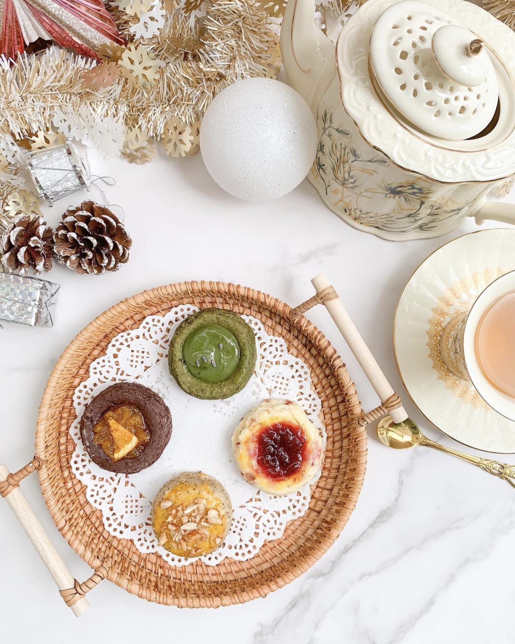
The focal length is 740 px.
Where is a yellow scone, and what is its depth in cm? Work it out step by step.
Position in the image: (278, 447)
Edge pixels: (257, 406), (299, 489)
Span in pixels = √((299 - 257)² + (489 - 406)²) = 93 px
Real span ≈ 5.7 cm
Depth = focal length · real span / span in pixels = 740 · 5.7 / 93 = 45.4 cm
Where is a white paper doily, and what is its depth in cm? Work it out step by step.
Position in the image: (191, 439)
Edge pixels: (145, 319), (241, 559)
Span in pixels = √((241 - 145)² + (559 - 319)²) = 258 px
Real span ≈ 16.4 cm
Depth = focal length · real span / span in pixels = 740 · 16.4 / 258 = 47.0 cm
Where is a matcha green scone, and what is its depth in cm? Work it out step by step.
Position in the image: (212, 354)
Edge pixels: (195, 397), (229, 311)
Span in pixels = √((229 - 195)² + (397 - 311)²) = 92 px
Real span ≈ 5.7 cm
Depth = focal length · real span / span in pixels = 740 · 5.7 / 92 = 45.8 cm
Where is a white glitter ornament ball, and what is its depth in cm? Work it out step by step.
Position in the image: (258, 138)
Edge pixels: (255, 200), (261, 78)
Span in pixels = √((261 - 255)² + (200 - 78)²) = 122 px
Real span ≈ 7.0 cm
Depth = focal length · real span / span in pixels = 740 · 7.0 / 122 = 42.5 cm
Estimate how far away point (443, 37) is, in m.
0.351
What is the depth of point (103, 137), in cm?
46.1
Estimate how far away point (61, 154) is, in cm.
44.9
